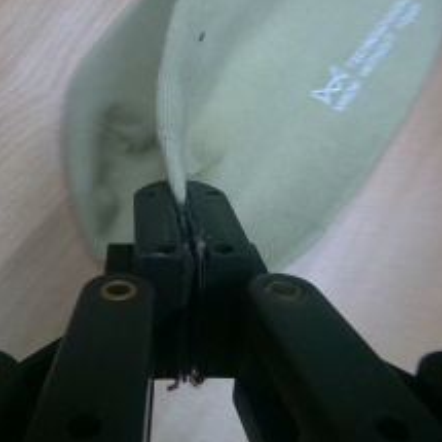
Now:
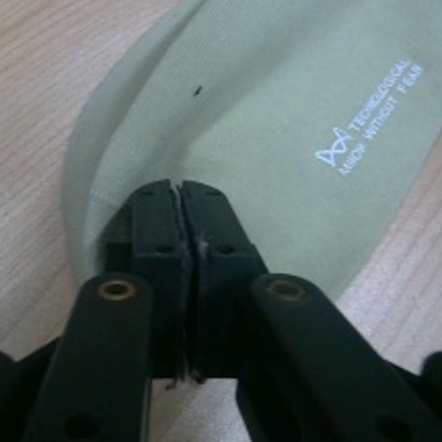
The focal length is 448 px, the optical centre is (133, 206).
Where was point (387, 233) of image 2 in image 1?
hidden
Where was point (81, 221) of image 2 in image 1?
hidden
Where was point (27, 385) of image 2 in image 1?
on the gripper
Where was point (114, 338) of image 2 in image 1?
on the gripper
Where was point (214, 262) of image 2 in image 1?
on the gripper
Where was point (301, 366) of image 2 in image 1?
on the gripper
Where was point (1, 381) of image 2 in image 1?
on the gripper
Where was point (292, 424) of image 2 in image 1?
on the gripper
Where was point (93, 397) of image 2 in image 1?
on the gripper
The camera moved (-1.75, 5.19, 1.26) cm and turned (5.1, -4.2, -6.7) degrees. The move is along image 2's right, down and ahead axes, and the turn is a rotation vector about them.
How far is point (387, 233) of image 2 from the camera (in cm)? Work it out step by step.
Match in image 1: hidden, so can't triangulate
Estimated depth ≈ 12.1 cm
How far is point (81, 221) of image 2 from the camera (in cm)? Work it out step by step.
Match in image 1: hidden, so can't triangulate
Estimated depth ≈ 10.1 cm
